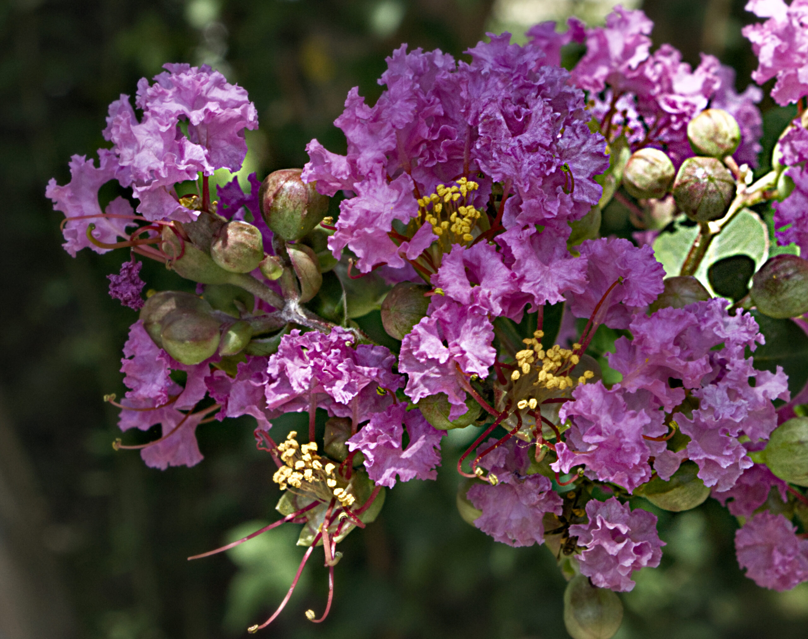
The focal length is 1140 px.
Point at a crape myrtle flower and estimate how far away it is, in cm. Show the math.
Location: (704, 380)
Opposite edges: (655, 313), (751, 464)
Apparent size = sqrt((751 - 655)^2 + (464 - 313)^2) = 179 px
Real size ≈ 2.3 cm
Depth = focal length * real size / apparent size = 1140 * 2.3 / 179 = 14.6 cm
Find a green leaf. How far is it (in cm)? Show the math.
Location: (718, 249)
Opposite edges: (656, 255), (768, 236)
Apparent size = sqrt((768 - 656)^2 + (255 - 236)^2) = 114 px
Real size ≈ 1.8 cm
Depth = focal length * real size / apparent size = 1140 * 1.8 / 114 = 18.0 cm
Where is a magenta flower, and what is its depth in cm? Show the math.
Location: (513, 498)
Opposite edges: (495, 439), (525, 545)
Apparent size = sqrt((525 - 495)^2 + (545 - 439)^2) = 110 px
Real size ≈ 1.5 cm
Depth = focal length * real size / apparent size = 1140 * 1.5 / 110 = 15.5 cm
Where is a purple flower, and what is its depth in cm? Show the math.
Location: (162, 401)
Opposite edges: (137, 321), (181, 464)
Apparent size = sqrt((181 - 137)^2 + (464 - 321)^2) = 150 px
Real size ≈ 2.1 cm
Depth = focal length * real size / apparent size = 1140 * 2.1 / 150 = 16.0 cm
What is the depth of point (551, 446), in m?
0.15
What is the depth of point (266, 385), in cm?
15.1
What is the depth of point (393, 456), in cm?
15.1
